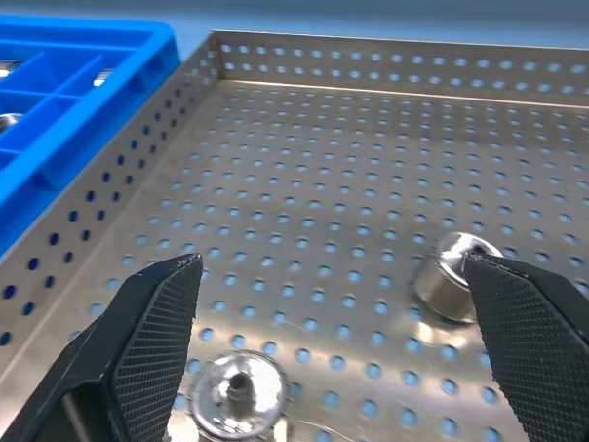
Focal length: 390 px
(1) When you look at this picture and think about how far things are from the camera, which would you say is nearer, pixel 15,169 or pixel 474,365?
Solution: pixel 474,365
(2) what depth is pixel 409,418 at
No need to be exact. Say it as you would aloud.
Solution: sixteen centimetres
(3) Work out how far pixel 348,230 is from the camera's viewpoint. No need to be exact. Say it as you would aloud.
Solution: twenty-three centimetres
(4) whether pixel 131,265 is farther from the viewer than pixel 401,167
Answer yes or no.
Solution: no
